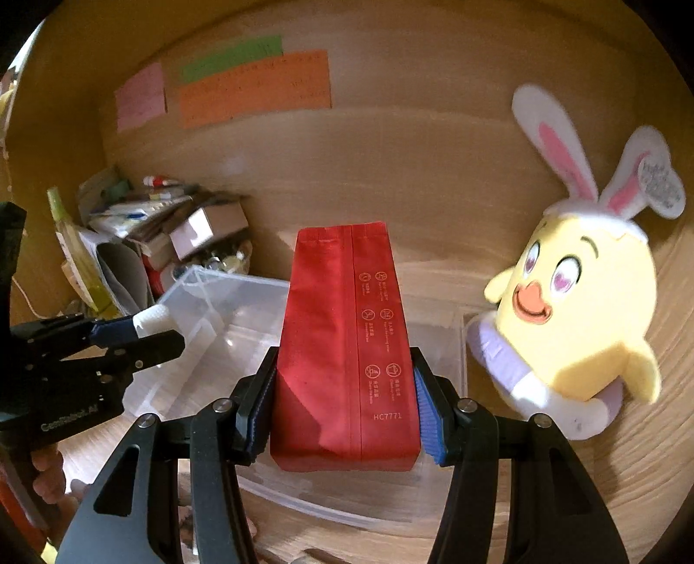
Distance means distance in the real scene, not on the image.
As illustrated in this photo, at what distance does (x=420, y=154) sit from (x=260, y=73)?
7.34 inches

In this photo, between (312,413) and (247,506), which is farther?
(247,506)

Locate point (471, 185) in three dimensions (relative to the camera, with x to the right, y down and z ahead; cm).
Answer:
(12.3, -9.7, 22.0)

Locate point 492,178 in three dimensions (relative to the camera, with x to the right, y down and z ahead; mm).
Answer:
(141, -103, 208)

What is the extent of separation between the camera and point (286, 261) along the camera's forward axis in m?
0.344

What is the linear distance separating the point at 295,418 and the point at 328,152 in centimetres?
24.1

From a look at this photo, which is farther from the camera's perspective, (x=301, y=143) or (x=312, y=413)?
(x=301, y=143)

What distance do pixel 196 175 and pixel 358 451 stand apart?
0.366 metres

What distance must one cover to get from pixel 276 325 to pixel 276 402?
17.5 centimetres

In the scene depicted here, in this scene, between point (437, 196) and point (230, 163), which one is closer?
point (437, 196)

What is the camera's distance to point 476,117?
17.9 centimetres

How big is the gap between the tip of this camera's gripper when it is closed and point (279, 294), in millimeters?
120

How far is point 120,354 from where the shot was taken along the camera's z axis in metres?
0.101

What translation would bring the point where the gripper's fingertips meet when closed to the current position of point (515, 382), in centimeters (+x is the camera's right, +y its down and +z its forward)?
(10.9, 2.3, 0.8)

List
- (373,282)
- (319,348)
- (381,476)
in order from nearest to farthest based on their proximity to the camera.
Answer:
(319,348) < (373,282) < (381,476)

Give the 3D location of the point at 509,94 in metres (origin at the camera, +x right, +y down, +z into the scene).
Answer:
(0.145, -0.168, 0.152)

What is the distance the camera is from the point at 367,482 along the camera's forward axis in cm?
16.2

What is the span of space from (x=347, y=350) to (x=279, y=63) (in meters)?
0.271

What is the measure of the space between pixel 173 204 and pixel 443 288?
33.2cm

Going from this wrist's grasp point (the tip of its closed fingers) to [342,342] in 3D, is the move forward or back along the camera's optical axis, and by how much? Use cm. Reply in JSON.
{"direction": "back", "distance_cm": 2.3}

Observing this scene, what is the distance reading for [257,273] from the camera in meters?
0.371

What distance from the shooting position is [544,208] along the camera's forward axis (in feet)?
0.662

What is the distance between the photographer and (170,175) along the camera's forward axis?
31.2 centimetres

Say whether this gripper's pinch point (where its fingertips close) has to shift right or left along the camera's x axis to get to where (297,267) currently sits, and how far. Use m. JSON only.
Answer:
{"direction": "left", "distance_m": 0.024}

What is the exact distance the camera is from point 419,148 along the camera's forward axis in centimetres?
21.6

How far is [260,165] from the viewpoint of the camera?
0.272 meters

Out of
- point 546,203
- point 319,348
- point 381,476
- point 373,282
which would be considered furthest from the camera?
point 546,203
